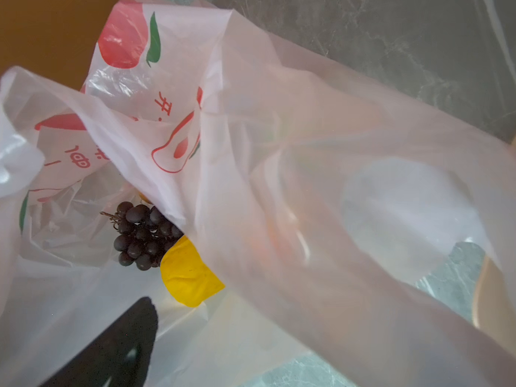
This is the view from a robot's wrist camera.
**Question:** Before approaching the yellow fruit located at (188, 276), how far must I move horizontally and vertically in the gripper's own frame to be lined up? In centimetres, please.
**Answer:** It's 9.4 centimetres to the left and 11.2 centimetres down.

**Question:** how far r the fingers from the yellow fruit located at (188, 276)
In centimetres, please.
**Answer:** 18.6 centimetres, roughly.

